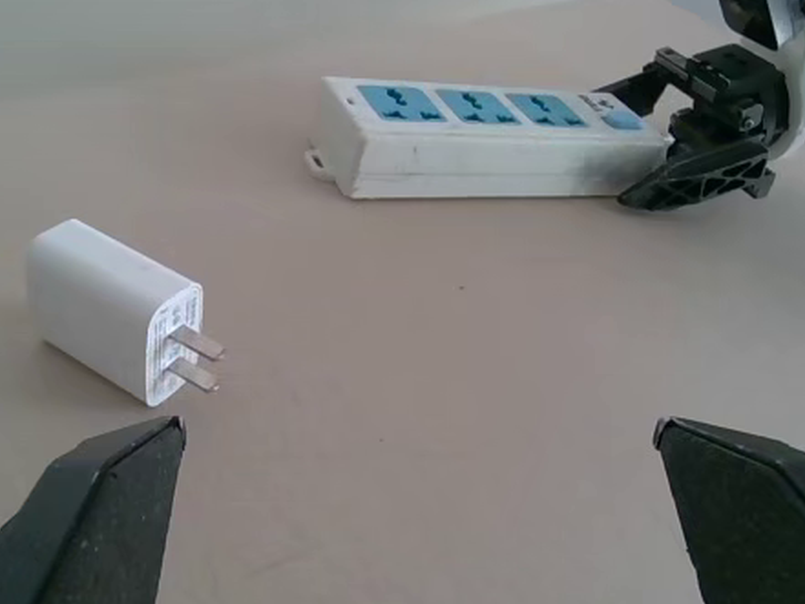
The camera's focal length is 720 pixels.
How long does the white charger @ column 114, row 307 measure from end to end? 5.7 cm
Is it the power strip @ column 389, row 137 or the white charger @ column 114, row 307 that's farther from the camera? the power strip
